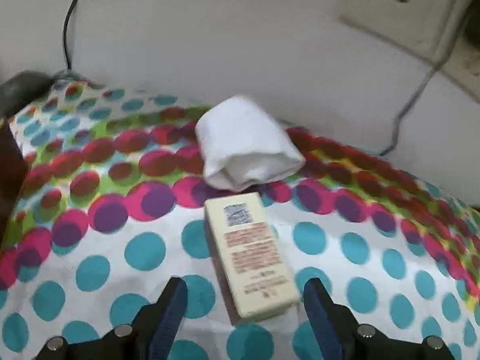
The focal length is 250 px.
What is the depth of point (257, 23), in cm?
16.3
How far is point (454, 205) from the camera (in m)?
0.210
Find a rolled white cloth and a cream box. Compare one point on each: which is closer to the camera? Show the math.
Rolled white cloth: pixel (244, 147), depth ≈ 14.1 cm
Cream box: pixel (250, 254), depth ≈ 11.1 cm
Comparison: 11.1 < 14.1
Answer: cream box
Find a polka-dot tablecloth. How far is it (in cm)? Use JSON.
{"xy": [107, 272], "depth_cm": 12.2}
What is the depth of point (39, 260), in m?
0.114
